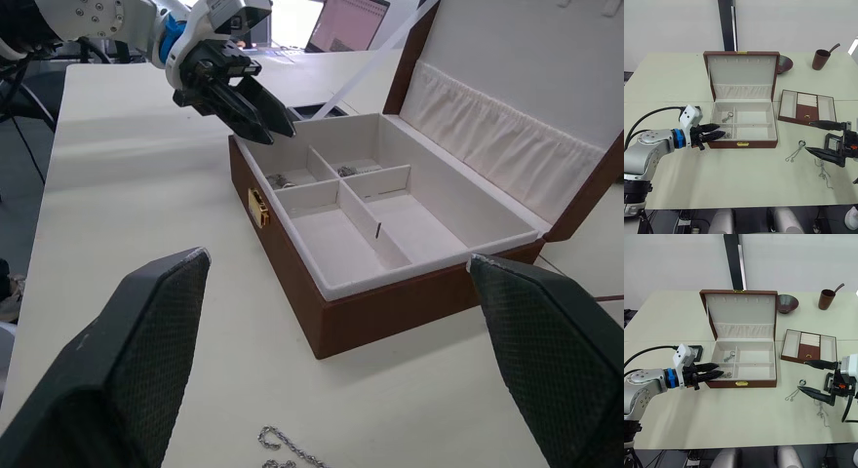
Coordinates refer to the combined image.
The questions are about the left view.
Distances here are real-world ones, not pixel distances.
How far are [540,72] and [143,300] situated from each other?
1.032ft

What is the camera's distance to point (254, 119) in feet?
1.042

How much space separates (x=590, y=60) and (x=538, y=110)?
1.66 inches

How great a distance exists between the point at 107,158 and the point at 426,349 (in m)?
0.379

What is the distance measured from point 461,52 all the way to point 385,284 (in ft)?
0.791

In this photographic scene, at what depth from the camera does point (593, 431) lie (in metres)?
0.061

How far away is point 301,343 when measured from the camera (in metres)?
0.249

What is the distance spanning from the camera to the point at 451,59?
1.137 ft

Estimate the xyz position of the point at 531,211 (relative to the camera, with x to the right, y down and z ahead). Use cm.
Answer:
(16.9, -1.8, 28.9)

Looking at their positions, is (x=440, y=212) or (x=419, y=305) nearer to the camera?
(x=419, y=305)

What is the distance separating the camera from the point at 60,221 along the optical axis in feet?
1.081

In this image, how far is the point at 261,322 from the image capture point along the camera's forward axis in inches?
10.25

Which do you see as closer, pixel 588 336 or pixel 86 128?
pixel 588 336

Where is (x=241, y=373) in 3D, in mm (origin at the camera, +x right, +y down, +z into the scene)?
(-42, 84, 230)

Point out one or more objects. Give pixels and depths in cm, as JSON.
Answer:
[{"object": "jewelry box", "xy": [390, 253], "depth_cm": 29.3}]

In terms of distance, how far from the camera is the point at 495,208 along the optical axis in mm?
291

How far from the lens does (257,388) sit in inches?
8.78

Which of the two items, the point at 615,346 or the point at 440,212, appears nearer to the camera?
the point at 615,346
